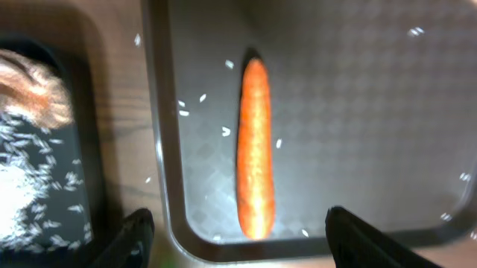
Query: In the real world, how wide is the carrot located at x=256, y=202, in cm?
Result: Probably around 2.5cm.
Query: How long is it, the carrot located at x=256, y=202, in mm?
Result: close to 138mm
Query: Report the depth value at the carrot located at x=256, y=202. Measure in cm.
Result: About 18.1cm from the camera.
